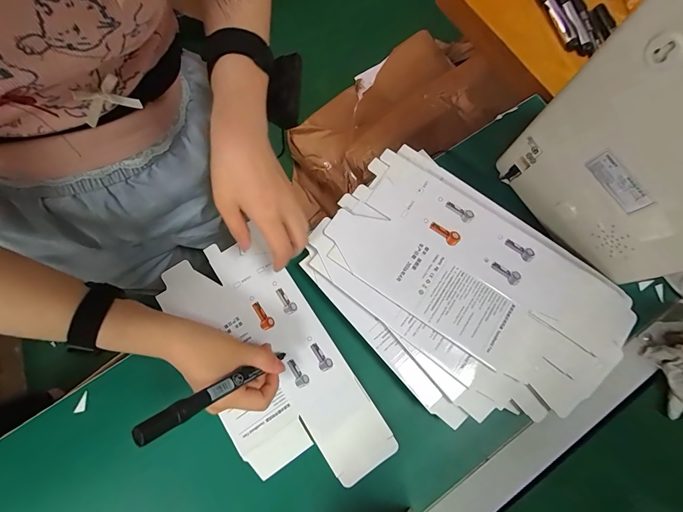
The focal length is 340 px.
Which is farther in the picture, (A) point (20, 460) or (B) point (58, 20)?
(A) point (20, 460)

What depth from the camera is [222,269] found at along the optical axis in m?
0.388

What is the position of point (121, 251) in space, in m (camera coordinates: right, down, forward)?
(-0.284, -0.006, 0.443)

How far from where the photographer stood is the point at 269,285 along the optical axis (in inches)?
15.04

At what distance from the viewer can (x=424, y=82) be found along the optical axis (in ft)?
3.671

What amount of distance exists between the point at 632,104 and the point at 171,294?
1.472 ft

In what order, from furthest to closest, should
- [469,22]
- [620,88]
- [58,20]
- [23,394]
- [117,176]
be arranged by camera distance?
1. [23,394]
2. [469,22]
3. [117,176]
4. [620,88]
5. [58,20]

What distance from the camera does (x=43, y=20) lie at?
17.9cm

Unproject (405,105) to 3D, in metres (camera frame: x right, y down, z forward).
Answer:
(0.192, -0.454, 1.034)

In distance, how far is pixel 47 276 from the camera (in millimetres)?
290

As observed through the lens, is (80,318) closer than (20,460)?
Yes

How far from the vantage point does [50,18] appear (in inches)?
7.11

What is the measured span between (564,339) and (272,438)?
12.04 inches

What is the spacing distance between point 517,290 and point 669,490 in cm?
45.0

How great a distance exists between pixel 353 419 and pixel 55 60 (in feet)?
1.211

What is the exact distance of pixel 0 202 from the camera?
30.8 centimetres

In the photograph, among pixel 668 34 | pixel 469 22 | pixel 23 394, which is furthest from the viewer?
pixel 23 394

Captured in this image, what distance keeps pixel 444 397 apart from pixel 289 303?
0.184m

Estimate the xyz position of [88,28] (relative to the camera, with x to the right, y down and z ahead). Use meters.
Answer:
(-0.144, -0.130, 0.196)

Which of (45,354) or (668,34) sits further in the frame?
(45,354)

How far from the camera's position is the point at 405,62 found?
115.6 centimetres

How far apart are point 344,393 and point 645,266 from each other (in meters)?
0.310

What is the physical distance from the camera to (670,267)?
0.295m
